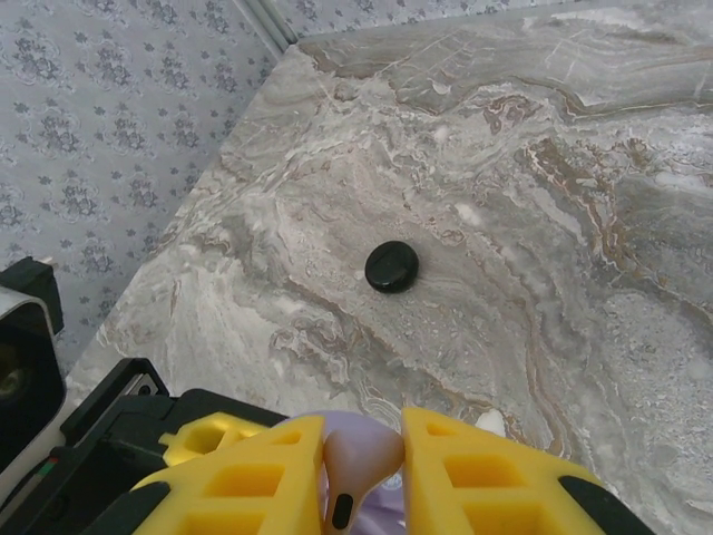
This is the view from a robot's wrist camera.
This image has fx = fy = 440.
**Question:** Which 3D move takes the pale lilac earbud at (359, 466) to the round black puck at (392, 266), stated as camera left/right, up/down and forward/back distances? Measure in centimeters.
**Answer:** 3.0 right / 3.8 up / 29.6 forward

**Question:** Does the round black puck have a width larger than 3.2 cm?
**Answer:** yes

